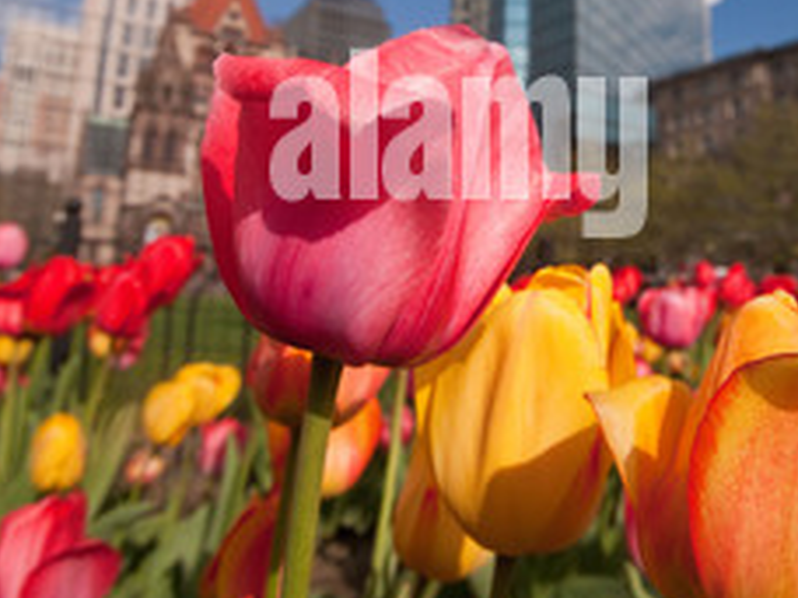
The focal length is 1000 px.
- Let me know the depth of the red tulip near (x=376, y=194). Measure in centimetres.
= 19.7
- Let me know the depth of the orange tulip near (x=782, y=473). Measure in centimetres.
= 19.4
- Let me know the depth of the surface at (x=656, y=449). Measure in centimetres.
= 21.9
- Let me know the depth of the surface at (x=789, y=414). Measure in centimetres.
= 19.1
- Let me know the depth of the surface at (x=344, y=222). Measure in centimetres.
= 20.2
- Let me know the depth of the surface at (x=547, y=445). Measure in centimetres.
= 25.5
